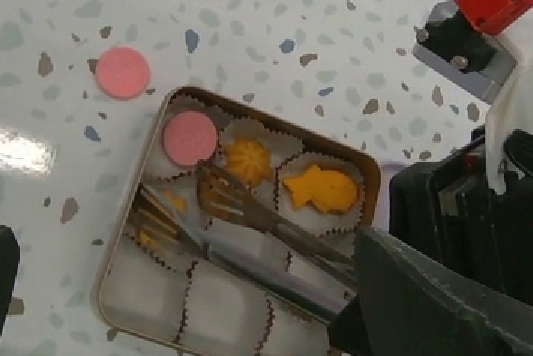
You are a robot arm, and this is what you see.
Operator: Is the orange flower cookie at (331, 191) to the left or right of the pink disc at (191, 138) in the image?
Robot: right
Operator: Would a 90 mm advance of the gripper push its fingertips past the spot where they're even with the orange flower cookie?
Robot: no
